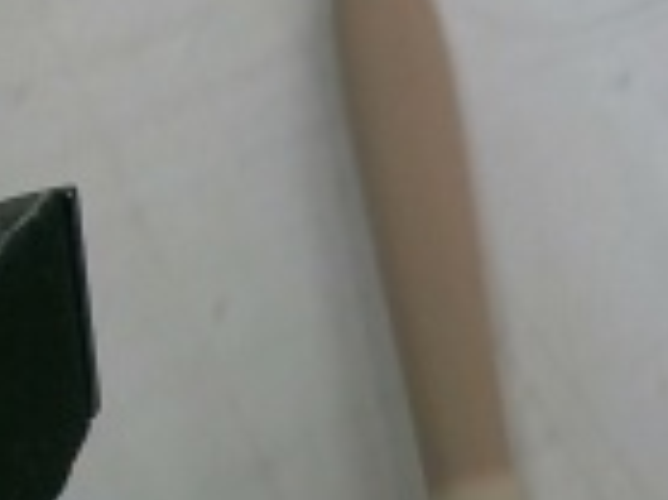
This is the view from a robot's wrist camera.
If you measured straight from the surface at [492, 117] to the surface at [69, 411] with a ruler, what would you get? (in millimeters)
approx. 137 mm
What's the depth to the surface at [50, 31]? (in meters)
approx. 0.229 m
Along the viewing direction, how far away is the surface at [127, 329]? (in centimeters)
approx. 19.5 cm
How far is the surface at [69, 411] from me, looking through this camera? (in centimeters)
approx. 9.5 cm
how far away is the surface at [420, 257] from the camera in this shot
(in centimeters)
approx. 19.3 cm
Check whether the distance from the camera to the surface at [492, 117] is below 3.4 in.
no
